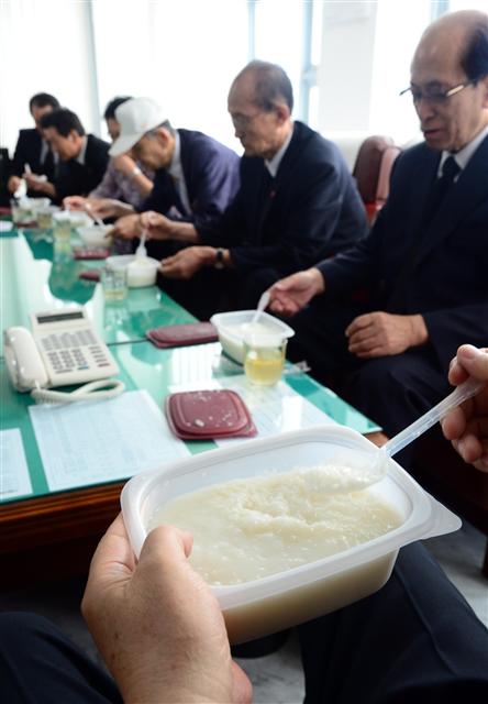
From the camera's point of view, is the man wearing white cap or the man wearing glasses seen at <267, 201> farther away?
The man wearing white cap.
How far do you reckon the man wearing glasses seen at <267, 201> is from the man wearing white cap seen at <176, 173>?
0.62 m.
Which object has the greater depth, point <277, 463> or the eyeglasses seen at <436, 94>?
The eyeglasses seen at <436, 94>.
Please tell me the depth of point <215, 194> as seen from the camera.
2.99 m.
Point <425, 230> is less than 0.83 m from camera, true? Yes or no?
No.
